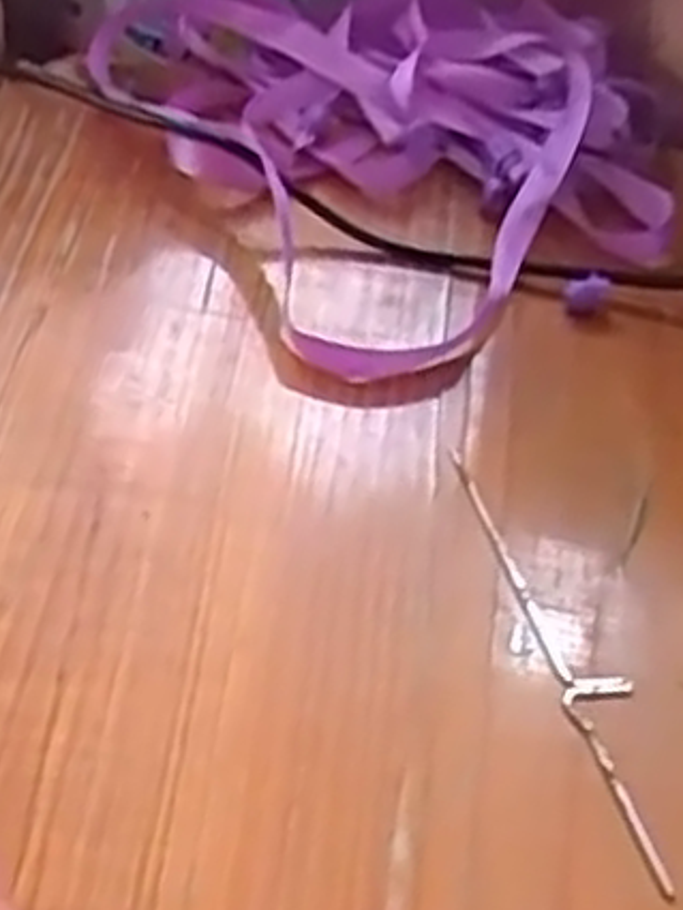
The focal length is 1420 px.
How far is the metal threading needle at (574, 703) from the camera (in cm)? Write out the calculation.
Opposite edges: (450, 460), (674, 885)
Real size ≈ 10.3 cm
Size in the image = √((674 − 450)² + (885 − 460)²) = 480 px
Depth = focal length × real size / size in the image = 1420 × 10.3 / 480 = 30.5 cm
